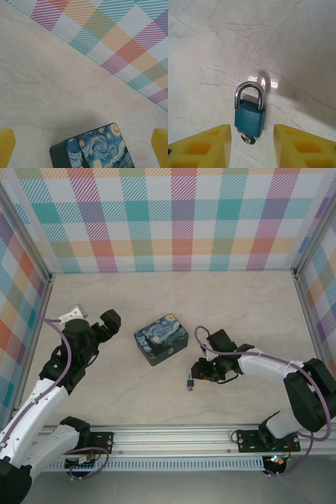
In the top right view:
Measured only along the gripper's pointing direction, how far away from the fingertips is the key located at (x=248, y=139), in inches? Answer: It's 1.0 in.
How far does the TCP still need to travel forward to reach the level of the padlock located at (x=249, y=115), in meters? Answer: 0.024 m ahead.
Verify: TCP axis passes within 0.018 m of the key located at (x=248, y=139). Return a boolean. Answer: False
